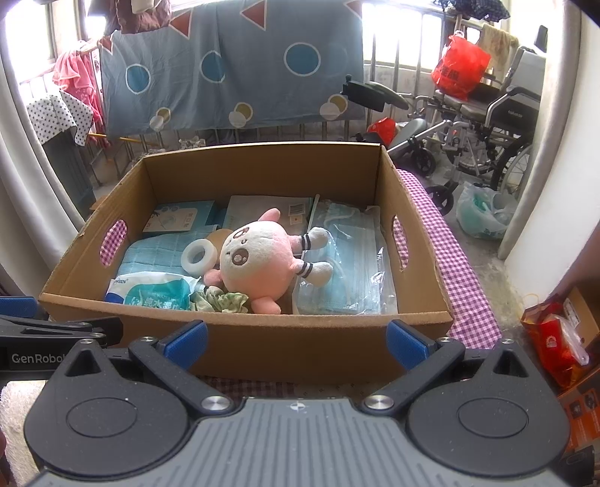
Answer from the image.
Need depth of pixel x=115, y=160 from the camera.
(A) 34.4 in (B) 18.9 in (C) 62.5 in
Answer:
C
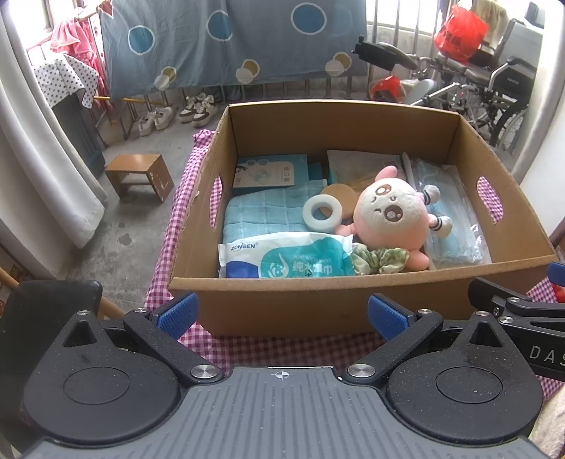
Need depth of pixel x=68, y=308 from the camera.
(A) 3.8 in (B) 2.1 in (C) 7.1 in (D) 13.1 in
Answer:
D
